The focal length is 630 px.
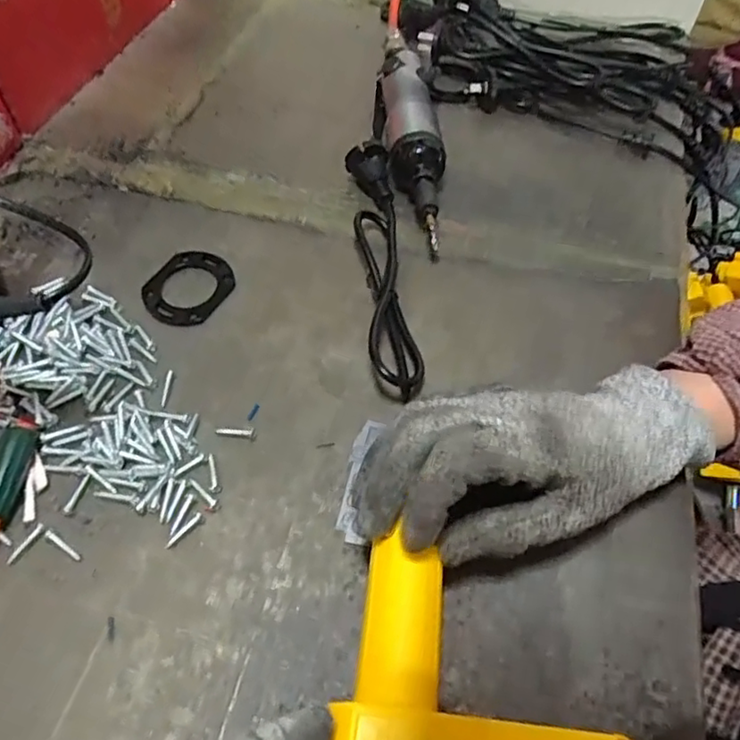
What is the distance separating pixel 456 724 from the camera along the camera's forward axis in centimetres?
23.7

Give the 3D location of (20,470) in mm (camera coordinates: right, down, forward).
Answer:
(-179, 51, 328)

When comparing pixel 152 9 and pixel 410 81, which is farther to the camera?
pixel 152 9

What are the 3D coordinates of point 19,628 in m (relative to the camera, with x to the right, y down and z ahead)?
(-0.160, 0.117, 0.296)

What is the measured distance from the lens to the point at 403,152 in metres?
0.445

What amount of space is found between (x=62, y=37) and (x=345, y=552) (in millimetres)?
455

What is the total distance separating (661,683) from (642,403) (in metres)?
0.127

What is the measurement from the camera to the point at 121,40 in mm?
568

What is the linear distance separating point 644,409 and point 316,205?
27.0 centimetres

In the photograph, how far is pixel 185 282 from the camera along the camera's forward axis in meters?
0.408

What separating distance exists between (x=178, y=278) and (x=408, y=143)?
0.186 m

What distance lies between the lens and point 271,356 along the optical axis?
1.253ft

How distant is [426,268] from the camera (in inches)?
16.42

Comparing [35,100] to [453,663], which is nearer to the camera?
[453,663]

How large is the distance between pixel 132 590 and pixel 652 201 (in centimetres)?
43.1

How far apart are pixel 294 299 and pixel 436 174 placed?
0.149m

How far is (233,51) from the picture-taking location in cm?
60.4

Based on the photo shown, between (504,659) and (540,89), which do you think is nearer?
(504,659)

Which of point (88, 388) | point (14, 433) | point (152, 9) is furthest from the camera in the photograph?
point (152, 9)

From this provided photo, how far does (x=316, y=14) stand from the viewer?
64.7 cm

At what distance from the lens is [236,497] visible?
33.3 cm

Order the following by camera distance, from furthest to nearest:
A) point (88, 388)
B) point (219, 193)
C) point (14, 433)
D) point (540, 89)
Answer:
point (540, 89), point (219, 193), point (88, 388), point (14, 433)

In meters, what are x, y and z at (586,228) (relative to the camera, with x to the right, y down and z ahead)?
(0.154, -0.101, 0.440)
